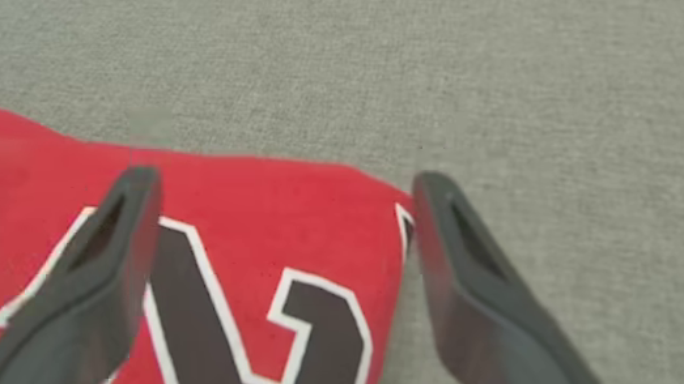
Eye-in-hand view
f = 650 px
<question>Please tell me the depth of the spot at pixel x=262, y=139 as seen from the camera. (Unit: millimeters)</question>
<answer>Approx. 212 millimeters.</answer>
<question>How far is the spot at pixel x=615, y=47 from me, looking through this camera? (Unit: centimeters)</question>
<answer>Approx. 23.6 centimeters.</answer>
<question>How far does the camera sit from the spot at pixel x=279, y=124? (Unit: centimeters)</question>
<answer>Approx. 21.6 centimeters.</answer>
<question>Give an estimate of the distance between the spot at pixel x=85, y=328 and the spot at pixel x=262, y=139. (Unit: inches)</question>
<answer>Approx. 5.5 inches.</answer>
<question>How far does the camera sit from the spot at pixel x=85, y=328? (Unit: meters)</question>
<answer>Approx. 0.076 meters.</answer>
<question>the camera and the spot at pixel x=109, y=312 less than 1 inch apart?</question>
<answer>No.</answer>
